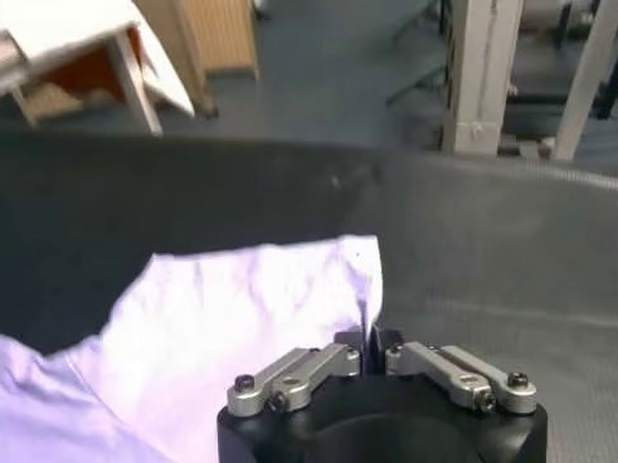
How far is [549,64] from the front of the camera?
96.90 inches

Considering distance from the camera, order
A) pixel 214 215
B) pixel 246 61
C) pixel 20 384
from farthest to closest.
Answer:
pixel 246 61 > pixel 214 215 > pixel 20 384

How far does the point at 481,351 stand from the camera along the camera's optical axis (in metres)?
0.224

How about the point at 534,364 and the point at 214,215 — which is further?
the point at 214,215

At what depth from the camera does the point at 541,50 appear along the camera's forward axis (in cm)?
262.7

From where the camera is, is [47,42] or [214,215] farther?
[47,42]

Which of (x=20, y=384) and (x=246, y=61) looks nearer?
(x=20, y=384)

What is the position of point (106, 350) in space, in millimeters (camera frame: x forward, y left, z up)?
(261, 122, -72)

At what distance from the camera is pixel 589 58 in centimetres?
101.0

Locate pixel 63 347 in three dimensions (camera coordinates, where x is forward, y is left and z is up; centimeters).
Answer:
(27.0, 15.2, -7.3)

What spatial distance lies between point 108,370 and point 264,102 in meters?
2.550

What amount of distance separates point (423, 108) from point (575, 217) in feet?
7.066

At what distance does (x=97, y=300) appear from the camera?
29.9 centimetres

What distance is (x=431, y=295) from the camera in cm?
25.9

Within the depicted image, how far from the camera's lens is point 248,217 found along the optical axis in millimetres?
347

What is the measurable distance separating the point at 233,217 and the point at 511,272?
0.218 meters

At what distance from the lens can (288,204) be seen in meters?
0.353

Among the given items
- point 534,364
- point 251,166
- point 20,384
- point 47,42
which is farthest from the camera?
point 47,42

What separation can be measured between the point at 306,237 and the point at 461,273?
11.7 centimetres

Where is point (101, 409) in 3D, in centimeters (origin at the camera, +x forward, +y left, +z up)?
(23.3, 11.2, -9.7)

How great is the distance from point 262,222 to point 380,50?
122.15 inches

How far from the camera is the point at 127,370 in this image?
0.825ft

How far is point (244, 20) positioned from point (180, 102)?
4.799ft
